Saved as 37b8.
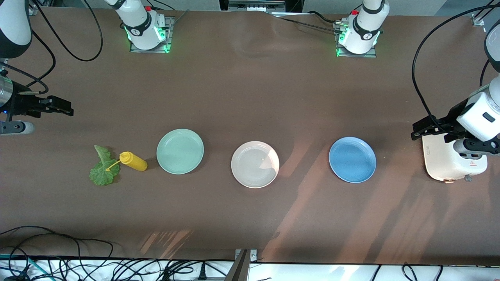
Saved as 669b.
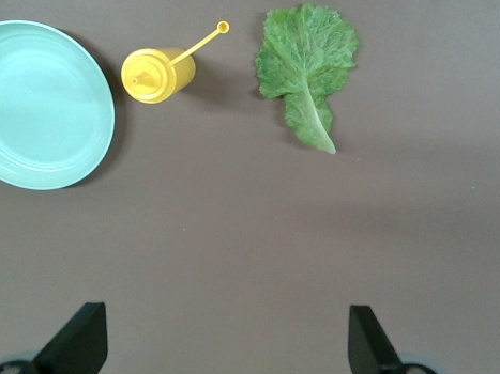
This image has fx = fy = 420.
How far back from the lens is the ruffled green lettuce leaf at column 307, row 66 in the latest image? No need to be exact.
46 cm
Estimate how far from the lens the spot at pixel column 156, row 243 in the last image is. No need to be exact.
56 cm
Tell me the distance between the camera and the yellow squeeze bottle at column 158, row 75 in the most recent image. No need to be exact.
34 cm
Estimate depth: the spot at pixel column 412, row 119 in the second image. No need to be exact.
49 cm
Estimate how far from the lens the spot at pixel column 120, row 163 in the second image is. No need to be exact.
52 cm
